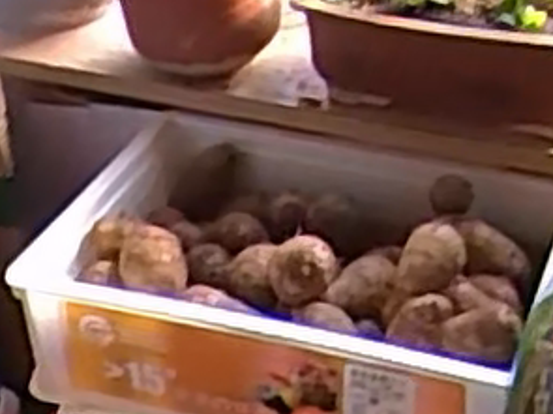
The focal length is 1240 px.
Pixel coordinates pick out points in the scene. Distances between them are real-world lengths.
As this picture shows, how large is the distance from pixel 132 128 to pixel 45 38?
0.14 meters

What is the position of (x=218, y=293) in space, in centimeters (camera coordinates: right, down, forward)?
(-4.1, 6.1, 88.2)

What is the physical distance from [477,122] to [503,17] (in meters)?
0.09

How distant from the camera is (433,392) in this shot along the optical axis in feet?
2.67

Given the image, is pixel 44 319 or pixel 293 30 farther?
pixel 293 30

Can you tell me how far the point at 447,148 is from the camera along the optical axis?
1.02 m

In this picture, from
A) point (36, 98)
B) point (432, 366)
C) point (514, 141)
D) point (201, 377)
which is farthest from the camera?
point (36, 98)

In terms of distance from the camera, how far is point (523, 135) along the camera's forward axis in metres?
0.99

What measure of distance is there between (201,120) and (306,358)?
309mm

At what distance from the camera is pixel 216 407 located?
2.941 feet

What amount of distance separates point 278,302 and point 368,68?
25.0 cm

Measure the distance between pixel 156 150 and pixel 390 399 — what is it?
1.141ft

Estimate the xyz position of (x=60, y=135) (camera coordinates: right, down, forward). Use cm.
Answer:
(-19.0, -6.3, 111.1)

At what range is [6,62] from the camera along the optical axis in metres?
1.12

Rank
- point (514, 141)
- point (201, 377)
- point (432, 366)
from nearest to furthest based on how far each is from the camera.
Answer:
1. point (432, 366)
2. point (201, 377)
3. point (514, 141)

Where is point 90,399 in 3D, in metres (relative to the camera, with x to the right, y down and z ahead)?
(-0.137, 0.142, 0.931)

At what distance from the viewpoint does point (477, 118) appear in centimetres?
99.8

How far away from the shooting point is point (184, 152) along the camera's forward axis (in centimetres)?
108.1

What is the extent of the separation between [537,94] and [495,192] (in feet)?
0.27

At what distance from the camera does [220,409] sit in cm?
89.4

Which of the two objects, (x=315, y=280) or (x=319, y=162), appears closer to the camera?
(x=315, y=280)

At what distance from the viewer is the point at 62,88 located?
3.636 ft

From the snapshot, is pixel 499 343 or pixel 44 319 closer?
pixel 499 343
